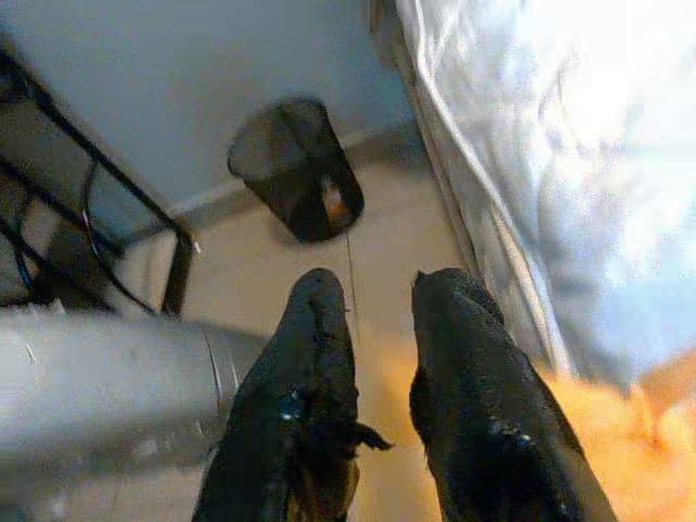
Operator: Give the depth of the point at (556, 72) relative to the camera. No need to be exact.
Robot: 21 cm
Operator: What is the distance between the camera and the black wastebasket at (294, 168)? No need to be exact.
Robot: 93 cm
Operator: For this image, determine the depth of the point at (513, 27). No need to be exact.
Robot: 25 cm
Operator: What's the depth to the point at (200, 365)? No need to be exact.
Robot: 27 cm
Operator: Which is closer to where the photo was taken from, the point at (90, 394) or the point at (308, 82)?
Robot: the point at (90, 394)
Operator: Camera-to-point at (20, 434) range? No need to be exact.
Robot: 18 cm
